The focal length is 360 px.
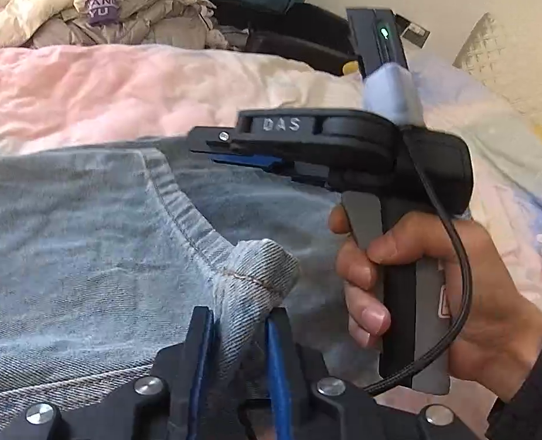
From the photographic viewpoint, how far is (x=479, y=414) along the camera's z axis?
0.248 metres

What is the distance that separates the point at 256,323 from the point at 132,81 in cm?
39.3

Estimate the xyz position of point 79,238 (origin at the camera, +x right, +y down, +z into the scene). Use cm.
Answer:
(-10.7, 1.0, 18.1)

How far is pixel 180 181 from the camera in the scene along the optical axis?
277 mm

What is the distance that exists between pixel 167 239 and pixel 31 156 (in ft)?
0.375

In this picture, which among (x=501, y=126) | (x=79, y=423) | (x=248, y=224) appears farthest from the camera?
(x=501, y=126)

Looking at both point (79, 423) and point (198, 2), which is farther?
point (198, 2)

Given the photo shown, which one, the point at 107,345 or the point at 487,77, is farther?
the point at 487,77

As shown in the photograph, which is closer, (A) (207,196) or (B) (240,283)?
(B) (240,283)

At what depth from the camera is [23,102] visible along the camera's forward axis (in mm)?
297

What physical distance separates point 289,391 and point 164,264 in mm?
122

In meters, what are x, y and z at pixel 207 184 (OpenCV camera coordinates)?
(-0.051, -0.029, 0.288)

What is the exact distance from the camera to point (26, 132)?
10.95 inches

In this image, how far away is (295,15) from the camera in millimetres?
1623

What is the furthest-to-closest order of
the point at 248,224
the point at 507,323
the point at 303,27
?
the point at 303,27
the point at 248,224
the point at 507,323

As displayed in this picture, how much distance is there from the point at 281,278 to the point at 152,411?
0.231 ft

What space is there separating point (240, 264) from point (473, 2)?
1498 mm

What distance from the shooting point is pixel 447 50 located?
1.188m

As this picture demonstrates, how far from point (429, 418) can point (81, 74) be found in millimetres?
461

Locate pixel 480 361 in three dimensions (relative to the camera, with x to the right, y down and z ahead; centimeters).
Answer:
(11.9, 7.7, 16.6)

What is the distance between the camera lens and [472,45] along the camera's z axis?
102.9cm

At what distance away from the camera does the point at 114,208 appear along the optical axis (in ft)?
0.661

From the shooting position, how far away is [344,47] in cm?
142.4
